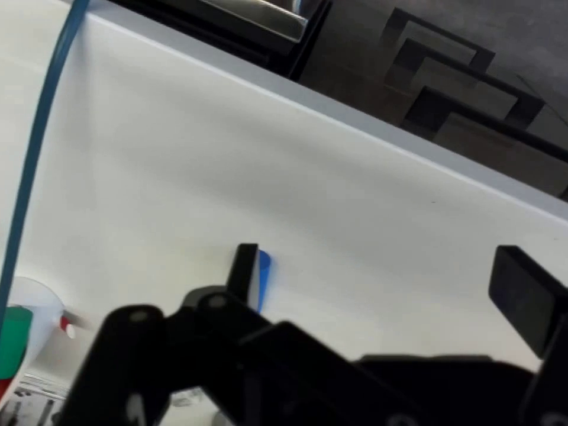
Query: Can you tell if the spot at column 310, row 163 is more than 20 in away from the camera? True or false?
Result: False.
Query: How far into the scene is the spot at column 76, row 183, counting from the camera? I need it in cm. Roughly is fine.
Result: About 38 cm.
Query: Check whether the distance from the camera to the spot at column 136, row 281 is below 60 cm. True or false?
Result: True.
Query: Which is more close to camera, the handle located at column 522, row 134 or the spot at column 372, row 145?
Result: The spot at column 372, row 145.
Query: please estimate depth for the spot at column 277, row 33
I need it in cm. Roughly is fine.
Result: About 33 cm.
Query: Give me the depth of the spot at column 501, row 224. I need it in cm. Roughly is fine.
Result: About 33 cm.
